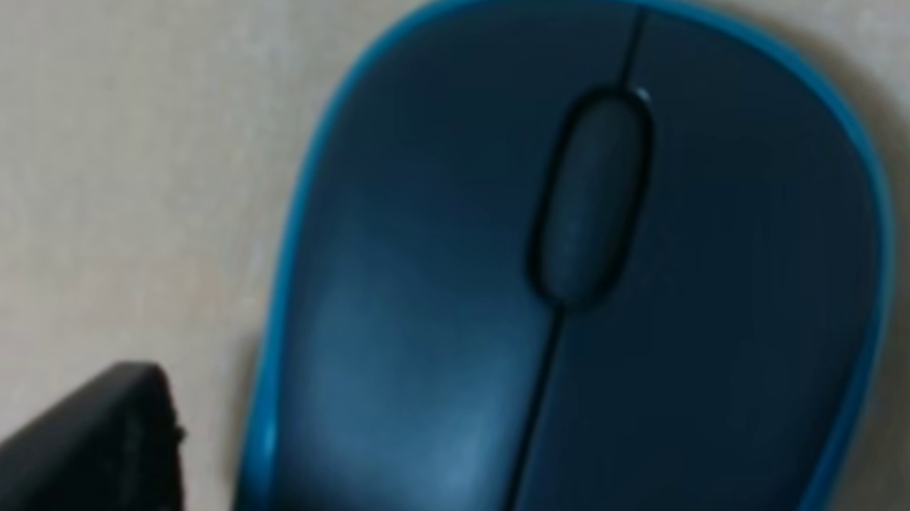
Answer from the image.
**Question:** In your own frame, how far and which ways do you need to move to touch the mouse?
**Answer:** 0.2cm left, 2.1cm up, 0.6cm back

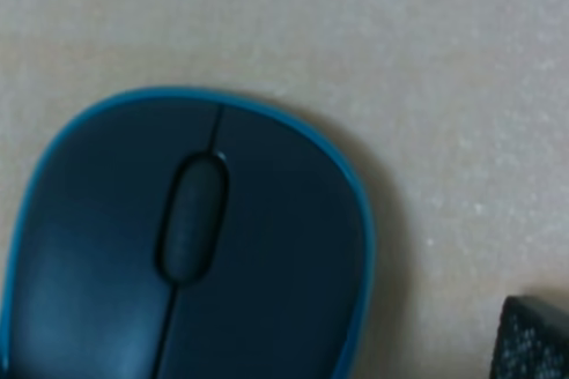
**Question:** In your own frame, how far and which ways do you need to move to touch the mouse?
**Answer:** 0.6cm left, 1.8cm up, 0.1cm back

